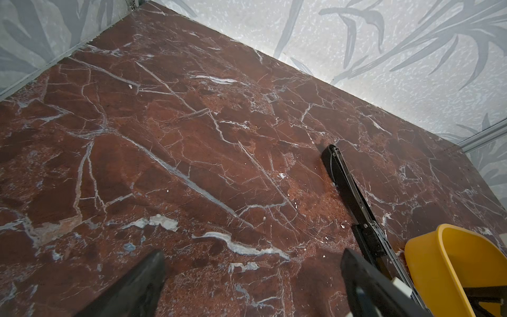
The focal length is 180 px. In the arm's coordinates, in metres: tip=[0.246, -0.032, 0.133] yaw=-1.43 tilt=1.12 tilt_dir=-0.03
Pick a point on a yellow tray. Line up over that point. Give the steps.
Yellow tray: at (442, 248)
Where the gripper would land: (210, 278)
Gap right in the picture ≈ 0.312 m
Gap up in the picture ≈ 0.035 m
Picture right, in the arm's axes = (cos(yaw), sin(yaw)) = (cos(-1.43), sin(-1.43)) = (0.140, -0.990)
Picture up, in the arm's axes = (-sin(yaw), cos(yaw)) = (0.990, 0.140)
Move = gap right × picture right + gap up × picture up = 0.312 × (0.140, -0.990) + 0.035 × (0.990, 0.140) = (0.078, -0.304) m
Target = tip + move = (0.246, -0.032) + (0.078, -0.304) = (0.324, -0.336) m
Distance to move = √(0.078² + (-0.304)²) = 0.314 m
Lined up before the move (within 0.02 m)? 0.314 ≥ 0.02, so no
